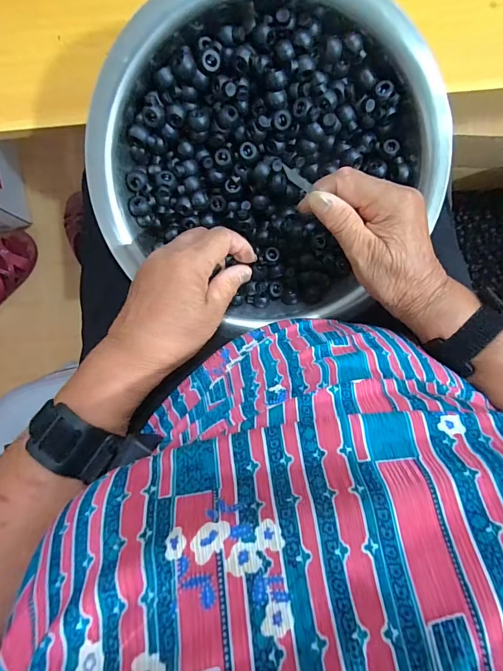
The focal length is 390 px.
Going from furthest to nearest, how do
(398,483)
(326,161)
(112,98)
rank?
(326,161) > (112,98) > (398,483)

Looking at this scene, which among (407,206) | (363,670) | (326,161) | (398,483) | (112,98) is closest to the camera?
(363,670)

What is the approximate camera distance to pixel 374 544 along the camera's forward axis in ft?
0.52

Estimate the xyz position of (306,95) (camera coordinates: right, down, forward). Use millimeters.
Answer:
(44, -193, 301)

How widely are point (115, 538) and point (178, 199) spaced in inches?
10.76

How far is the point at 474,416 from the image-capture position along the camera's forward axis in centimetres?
19.7

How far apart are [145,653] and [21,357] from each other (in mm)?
935

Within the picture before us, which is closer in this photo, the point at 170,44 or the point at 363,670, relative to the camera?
the point at 363,670

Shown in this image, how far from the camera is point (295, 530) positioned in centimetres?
16.3

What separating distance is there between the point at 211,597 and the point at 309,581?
0.123 feet

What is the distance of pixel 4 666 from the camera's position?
0.545ft

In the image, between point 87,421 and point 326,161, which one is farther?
point 326,161

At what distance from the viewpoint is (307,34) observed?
11.21 inches

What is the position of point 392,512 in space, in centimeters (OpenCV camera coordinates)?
(5.8, 7.3, 16.3)

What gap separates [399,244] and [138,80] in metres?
0.24

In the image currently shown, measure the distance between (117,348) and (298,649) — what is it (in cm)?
20.5

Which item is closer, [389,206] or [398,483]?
[398,483]

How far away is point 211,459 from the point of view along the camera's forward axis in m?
0.20

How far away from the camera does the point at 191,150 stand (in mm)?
333

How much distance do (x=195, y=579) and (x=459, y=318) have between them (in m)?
0.23

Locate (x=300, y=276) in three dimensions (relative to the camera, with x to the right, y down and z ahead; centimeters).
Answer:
(4.9, -6.0, 38.3)

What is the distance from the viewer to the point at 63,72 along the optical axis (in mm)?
363

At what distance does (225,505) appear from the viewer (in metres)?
0.17
